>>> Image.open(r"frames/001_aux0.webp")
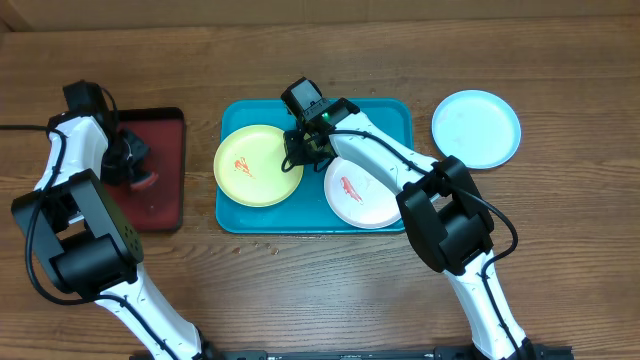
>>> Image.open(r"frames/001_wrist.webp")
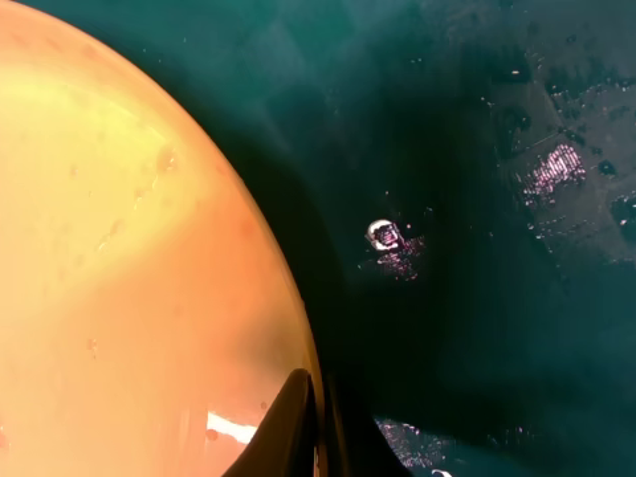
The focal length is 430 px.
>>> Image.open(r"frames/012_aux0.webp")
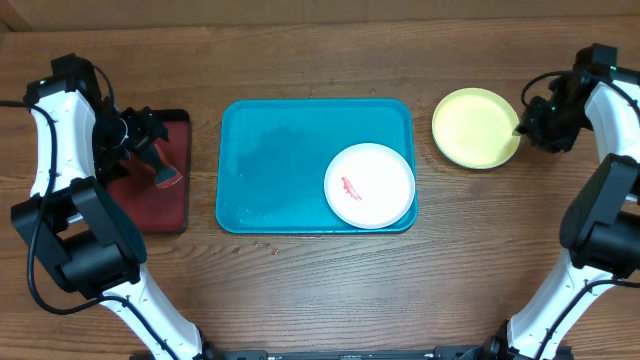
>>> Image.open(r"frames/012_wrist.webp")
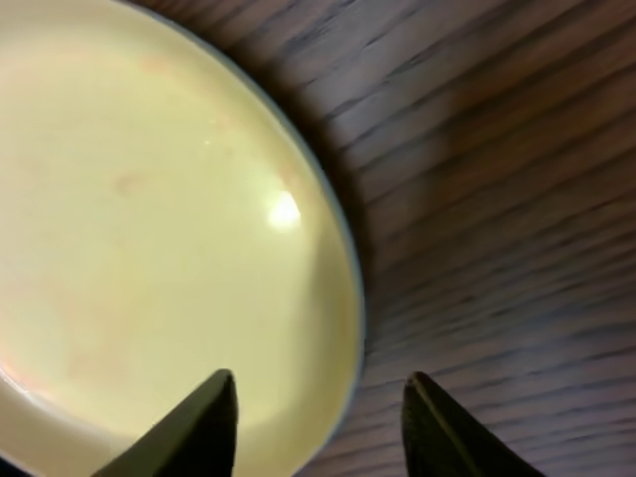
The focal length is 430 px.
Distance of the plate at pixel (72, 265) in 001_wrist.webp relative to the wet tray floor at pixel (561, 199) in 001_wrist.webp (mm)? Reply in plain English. Estimated: 114 millimetres.
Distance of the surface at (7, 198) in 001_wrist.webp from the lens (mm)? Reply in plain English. The camera is 111 millimetres from the surface at (7, 198) in 001_wrist.webp.
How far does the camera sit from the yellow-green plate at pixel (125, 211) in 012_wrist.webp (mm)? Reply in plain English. The camera is 145 millimetres from the yellow-green plate at pixel (125, 211) in 012_wrist.webp.
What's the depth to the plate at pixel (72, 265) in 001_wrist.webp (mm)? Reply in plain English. 110 millimetres or so.
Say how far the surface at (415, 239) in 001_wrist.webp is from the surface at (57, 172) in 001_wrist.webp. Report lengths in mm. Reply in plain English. Around 89 millimetres.
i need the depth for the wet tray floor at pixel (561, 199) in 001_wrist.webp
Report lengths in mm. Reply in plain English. I'd estimate 81 millimetres.
